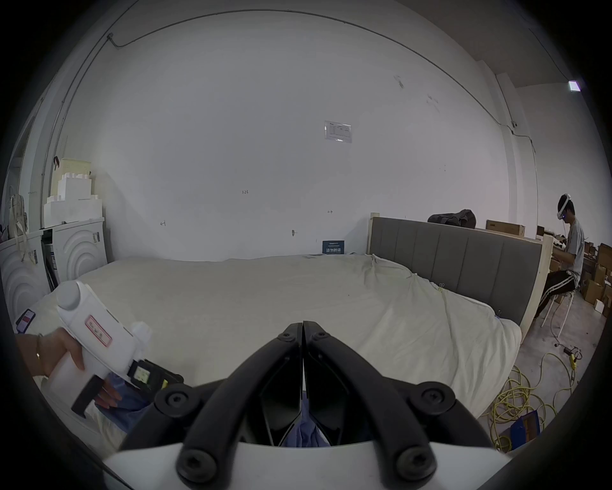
- estimated depth of the spot at <257, 276> (cm): 85.4
- d_depth(the spot at <379, 207>, the spot at <427, 278>) (cm): 65.3
- foreground pick, the spot at <442, 115> vs the spot at <287, 130>: spot at <287, 130>
- d(the spot at <442, 115>, the spot at <287, 114>) (cm): 184.5
- estimated depth of the spot at <269, 91> (cm): 102.1
